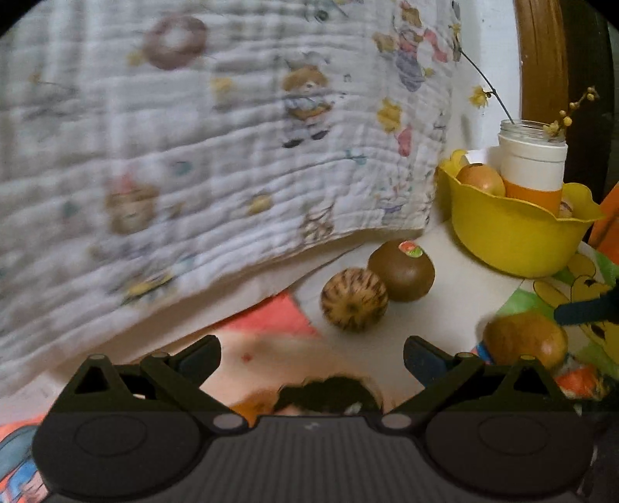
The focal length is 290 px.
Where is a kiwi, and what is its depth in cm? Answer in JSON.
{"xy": [405, 267], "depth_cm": 23.7}
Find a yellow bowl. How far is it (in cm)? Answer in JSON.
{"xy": [518, 238], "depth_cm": 22.1}
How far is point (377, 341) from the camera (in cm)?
22.0
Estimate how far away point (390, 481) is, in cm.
3.9
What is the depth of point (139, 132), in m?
0.110
